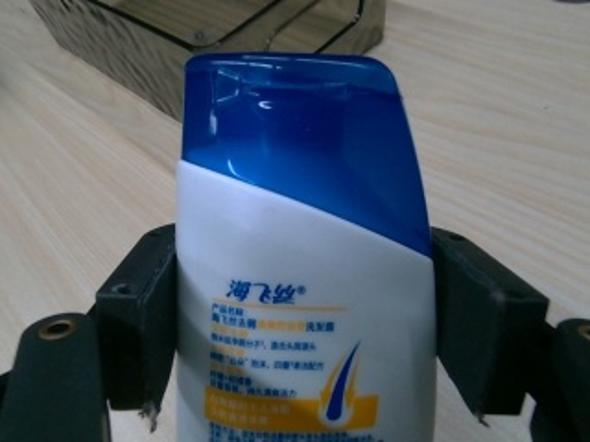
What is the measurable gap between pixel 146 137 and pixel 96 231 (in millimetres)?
77

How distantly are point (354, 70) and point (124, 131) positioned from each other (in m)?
0.24

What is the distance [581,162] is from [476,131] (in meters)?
0.05

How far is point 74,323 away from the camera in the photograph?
2.49 inches

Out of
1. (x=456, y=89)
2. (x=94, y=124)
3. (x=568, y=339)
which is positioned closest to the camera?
(x=568, y=339)

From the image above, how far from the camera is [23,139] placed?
28.5 centimetres

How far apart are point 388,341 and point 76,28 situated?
1.036ft

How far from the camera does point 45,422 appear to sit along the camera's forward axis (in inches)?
1.78

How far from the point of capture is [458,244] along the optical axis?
0.09 metres

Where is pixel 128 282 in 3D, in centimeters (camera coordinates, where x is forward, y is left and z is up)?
(6.9, 3.0, -1.1)

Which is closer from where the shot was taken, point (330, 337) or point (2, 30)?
point (330, 337)

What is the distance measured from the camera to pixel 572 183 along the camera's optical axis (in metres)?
0.21

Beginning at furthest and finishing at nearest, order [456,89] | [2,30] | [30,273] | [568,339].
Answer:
[2,30] > [456,89] > [30,273] > [568,339]

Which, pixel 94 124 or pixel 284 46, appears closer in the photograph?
pixel 284 46

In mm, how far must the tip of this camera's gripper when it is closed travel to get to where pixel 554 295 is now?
133

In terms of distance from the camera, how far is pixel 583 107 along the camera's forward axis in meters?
0.24

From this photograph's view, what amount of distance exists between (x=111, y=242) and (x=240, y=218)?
0.18 metres

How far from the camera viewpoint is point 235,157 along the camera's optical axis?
0.08m

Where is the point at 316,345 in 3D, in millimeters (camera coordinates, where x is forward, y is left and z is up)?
(74, -4, -23)

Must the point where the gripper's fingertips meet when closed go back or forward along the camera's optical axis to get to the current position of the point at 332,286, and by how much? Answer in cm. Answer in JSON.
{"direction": "back", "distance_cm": 3.9}

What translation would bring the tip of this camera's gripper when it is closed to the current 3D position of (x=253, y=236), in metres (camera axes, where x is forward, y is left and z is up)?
(-0.040, 0.007, 0.004)

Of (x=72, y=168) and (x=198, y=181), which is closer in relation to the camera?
(x=198, y=181)

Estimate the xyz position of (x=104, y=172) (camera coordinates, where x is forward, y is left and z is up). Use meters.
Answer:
(0.255, 0.126, 0.032)

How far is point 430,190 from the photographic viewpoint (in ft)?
0.71

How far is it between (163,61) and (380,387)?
8.15 inches

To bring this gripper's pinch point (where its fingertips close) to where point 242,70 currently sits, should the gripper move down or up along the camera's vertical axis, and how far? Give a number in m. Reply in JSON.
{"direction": "up", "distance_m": 0.036}

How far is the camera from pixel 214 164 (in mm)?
76
